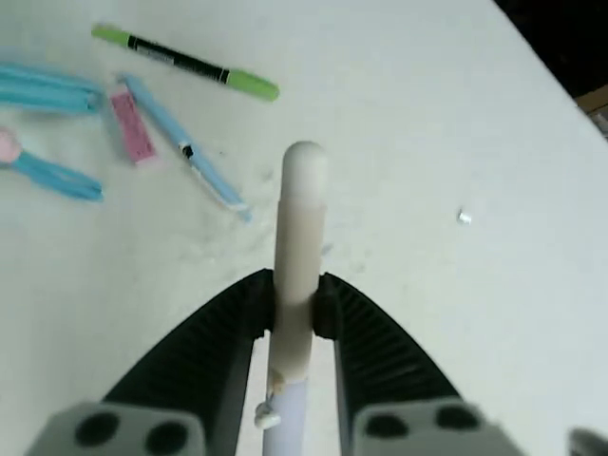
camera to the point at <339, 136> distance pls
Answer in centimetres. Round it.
approx. 34 cm
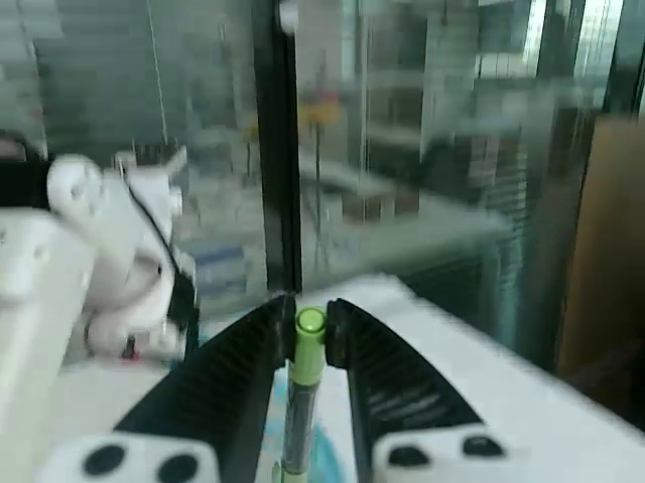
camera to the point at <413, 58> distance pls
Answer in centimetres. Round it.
approx. 83 cm
